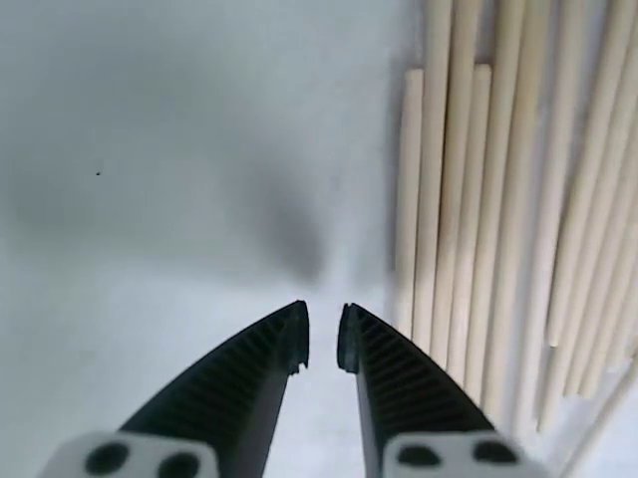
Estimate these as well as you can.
Q: Which one's further back, the spot at pixel 329,425 or the spot at pixel 474,418?
A: the spot at pixel 329,425
Q: If you measured straight from the spot at pixel 146,363 to the spot at pixel 264,267 with a ruler, what would you get? Roughly is fine. Say it as you would aloud.
A: two inches
Q: Guess how far the spot at pixel 395,267 is from the lens. Roughly is fine. Say it as you would aloud.
A: six inches
Q: Guess how far the spot at pixel 410,406 is from the lens. Roughly is fine. Say it as you would aloud.
A: three inches
Q: Looking at this photo, is the spot at pixel 353,21 farther from the camera than the spot at pixel 146,363?
A: no
Q: Estimate depth: the spot at pixel 264,267. Roughly is fine. Say it as you would aloud.
A: five inches
Q: Calculate the distance from the spot at pixel 395,267 to the spot at pixel 353,21. Roughly is fine. Say it as you would aloud.
A: three inches
Q: How much distance lies between the spot at pixel 329,425 and the spot at pixel 410,406, point to point? Roughly is fine. Say it as you would aloud.
A: three inches
